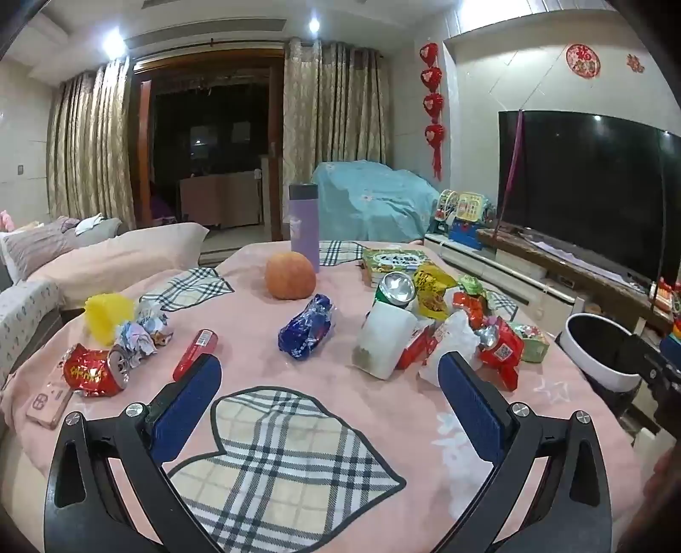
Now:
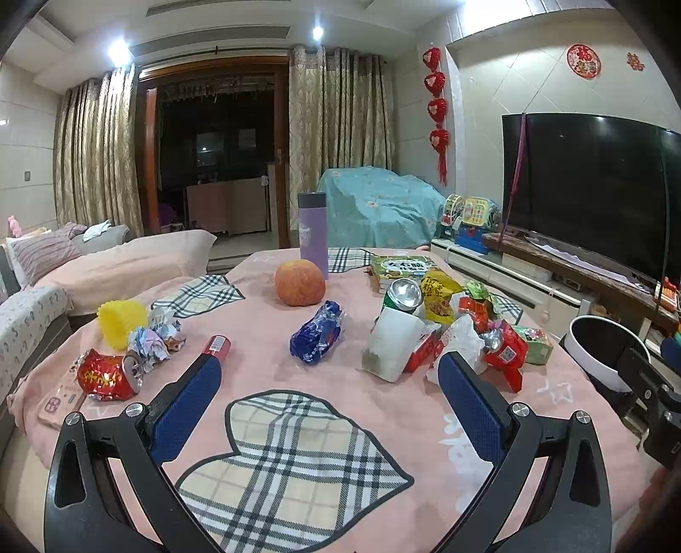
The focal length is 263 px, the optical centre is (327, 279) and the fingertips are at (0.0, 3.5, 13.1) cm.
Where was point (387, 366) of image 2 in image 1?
[378, 363]
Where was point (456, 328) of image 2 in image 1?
[450, 324]
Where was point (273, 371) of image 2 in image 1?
[261, 367]
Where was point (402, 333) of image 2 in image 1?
[394, 328]
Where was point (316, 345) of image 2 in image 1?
[305, 340]
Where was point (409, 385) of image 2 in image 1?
[401, 382]
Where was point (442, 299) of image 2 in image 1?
[436, 294]
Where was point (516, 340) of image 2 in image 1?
[512, 338]
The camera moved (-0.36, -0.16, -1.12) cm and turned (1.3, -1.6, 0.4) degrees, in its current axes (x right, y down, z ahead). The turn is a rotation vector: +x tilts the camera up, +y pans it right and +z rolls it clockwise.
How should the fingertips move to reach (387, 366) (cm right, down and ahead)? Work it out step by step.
Match in image 1: (378, 363)
Lens distortion: small
Corrected for the turn = (378, 363) rotated by (-1.3, 1.6, -0.4) degrees = (387, 370)
Disparity in y = 370 - 366 = 4 px, too small to triangulate
Depth: about 27.9 cm
Right of the camera: about 6.7 cm
Down from the camera: about 9.8 cm
Offset = (right, down, depth) - fingertips = (6.7, 9.8, 27.9) - (0.0, 3.5, 13.1) = (6.7, 6.3, 14.8) cm
Would the fingertips close on that exact spot? no
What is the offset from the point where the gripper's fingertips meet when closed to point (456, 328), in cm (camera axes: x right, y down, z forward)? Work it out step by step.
Match in image 1: (450, 324)
Lens distortion: too large to triangulate
Depth: about 27.4 cm
Right of the camera: about 14.9 cm
Down from the camera: about 5.6 cm
Offset = (right, down, depth) - fingertips = (14.9, 5.6, 27.4) - (0.0, 3.5, 13.1) = (14.9, 2.1, 14.3) cm
Would the fingertips close on that exact spot? no
